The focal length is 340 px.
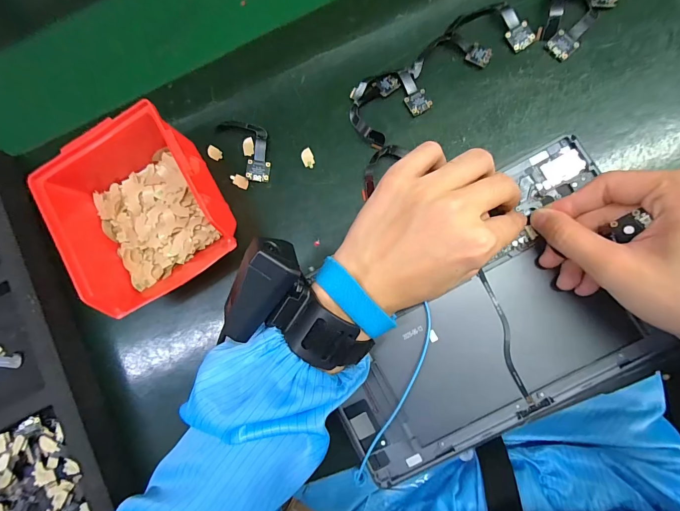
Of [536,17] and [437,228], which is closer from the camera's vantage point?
[437,228]

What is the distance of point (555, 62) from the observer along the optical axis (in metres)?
0.287

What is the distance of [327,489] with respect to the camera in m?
0.433

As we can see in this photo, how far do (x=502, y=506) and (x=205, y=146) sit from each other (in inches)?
17.38

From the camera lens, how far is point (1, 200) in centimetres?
31.0

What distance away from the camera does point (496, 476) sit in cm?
34.1

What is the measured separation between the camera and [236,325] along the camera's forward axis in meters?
0.228

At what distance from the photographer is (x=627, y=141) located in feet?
0.899

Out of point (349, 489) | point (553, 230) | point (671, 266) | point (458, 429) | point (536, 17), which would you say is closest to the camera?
point (671, 266)

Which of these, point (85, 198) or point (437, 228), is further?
point (85, 198)

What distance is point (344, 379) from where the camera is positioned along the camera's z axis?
22.3 centimetres

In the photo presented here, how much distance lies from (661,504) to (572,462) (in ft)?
0.242

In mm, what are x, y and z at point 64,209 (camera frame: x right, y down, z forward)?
(-227, -38, 277)

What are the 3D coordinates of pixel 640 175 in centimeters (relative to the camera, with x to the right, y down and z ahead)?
(18.0, -4.8, 20.2)

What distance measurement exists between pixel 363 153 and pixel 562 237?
0.169m

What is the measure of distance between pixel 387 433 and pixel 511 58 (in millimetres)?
328

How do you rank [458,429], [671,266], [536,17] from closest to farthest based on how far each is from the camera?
[671,266] < [458,429] < [536,17]

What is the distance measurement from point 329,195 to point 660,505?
423 mm

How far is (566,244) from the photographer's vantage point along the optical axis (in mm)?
220

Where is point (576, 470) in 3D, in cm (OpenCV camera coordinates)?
(23.8, 21.6, 34.0)

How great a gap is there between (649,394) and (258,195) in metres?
0.490

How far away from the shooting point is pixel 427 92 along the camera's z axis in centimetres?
29.8
